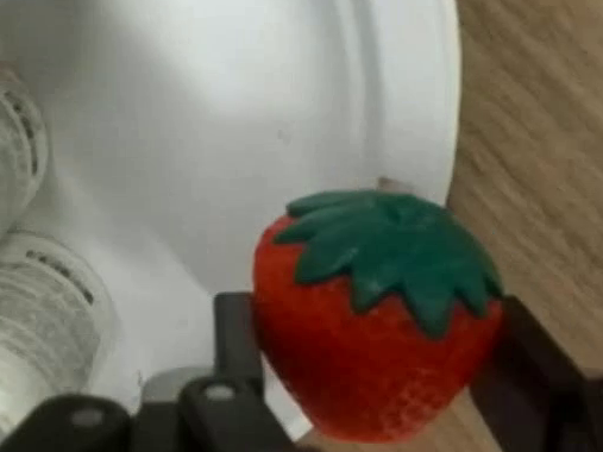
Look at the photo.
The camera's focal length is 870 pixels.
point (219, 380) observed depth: 5.0 in.
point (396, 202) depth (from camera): 6.6 in.
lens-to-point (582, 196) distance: 8.0 in.
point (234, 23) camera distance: 7.4 in.
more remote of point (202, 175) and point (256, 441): Point (202, 175).
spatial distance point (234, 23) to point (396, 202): 2.1 in.
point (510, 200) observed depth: 8.0 in.
